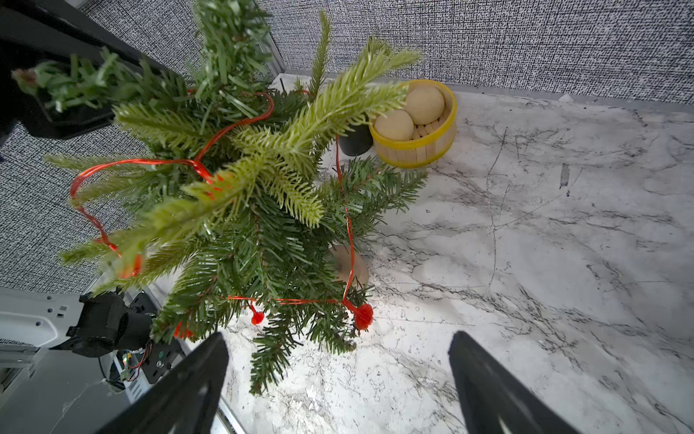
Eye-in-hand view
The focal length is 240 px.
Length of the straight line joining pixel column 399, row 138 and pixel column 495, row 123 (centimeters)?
about 19.0 centimeters
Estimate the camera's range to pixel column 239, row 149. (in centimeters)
about 15.8 centimeters
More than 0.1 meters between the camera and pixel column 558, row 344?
yes
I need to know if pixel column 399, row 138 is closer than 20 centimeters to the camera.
no
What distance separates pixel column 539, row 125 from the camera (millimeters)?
about 434 millimeters
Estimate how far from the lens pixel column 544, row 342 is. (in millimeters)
about 299 millimeters
